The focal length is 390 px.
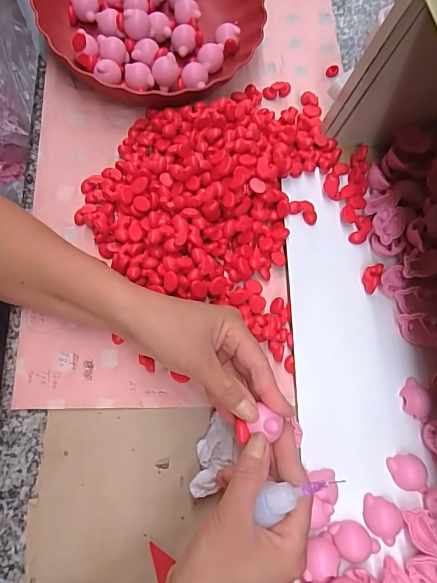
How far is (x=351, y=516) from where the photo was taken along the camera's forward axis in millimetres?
335

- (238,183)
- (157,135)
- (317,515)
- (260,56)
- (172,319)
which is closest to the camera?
(172,319)

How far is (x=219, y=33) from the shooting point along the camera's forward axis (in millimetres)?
438

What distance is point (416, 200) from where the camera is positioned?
0.411m

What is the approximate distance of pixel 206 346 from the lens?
0.278 m

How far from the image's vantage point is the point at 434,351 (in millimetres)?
379

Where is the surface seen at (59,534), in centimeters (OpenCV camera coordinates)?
(-12.9, 19.4, 30.2)

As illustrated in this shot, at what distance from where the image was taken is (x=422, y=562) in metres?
0.319

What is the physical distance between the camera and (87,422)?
12.90 inches

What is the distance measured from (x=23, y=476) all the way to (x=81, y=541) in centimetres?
7.0

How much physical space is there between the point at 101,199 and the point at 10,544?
1.005 feet

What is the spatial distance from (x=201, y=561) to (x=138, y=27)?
1.635 feet

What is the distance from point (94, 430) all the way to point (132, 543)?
3.63 inches

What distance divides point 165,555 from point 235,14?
570mm

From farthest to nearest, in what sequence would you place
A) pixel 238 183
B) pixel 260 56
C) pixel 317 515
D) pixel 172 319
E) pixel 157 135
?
pixel 260 56 > pixel 157 135 > pixel 238 183 > pixel 317 515 > pixel 172 319

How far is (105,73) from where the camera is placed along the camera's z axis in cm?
39.7

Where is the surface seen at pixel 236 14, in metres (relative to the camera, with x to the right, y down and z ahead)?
(0.018, -0.333, 0.469)

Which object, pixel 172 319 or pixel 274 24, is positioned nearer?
pixel 172 319

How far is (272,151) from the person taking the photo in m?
0.388

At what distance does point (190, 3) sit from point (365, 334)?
16.08 inches

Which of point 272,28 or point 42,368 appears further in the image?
point 272,28

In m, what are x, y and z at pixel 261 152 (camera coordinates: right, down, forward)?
(0.040, -0.138, 0.390)
